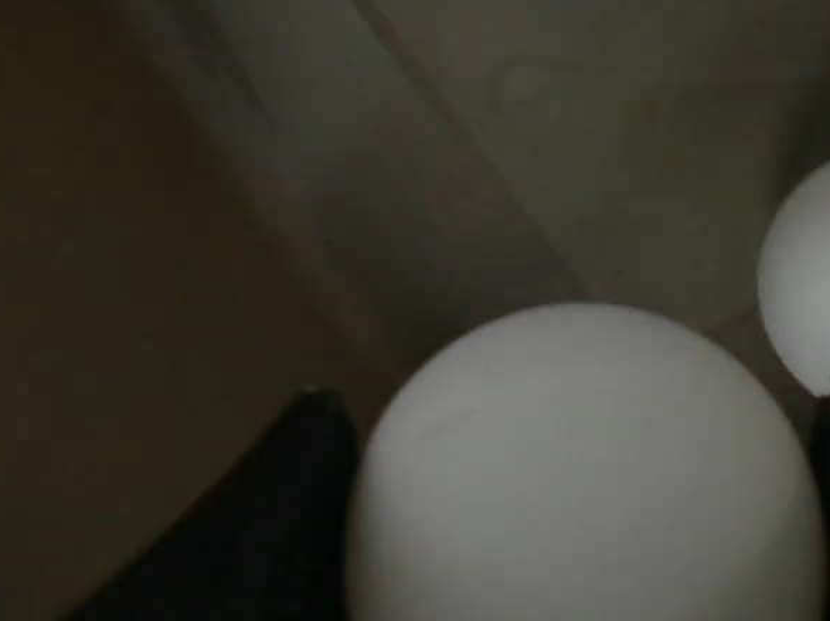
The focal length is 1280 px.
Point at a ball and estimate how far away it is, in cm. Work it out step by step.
Position in the image: (584, 519)
Edges: (357, 485), (813, 485)
Size in the image = 813 - 357 = 456 px
Physical size ≈ 3.7 cm
Distance from the camera = focal length · physical size / size in the image = 1280 · 3.7 / 456 = 10.4 cm
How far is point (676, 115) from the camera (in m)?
0.214
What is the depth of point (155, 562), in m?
0.087
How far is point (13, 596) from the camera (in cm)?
13.3
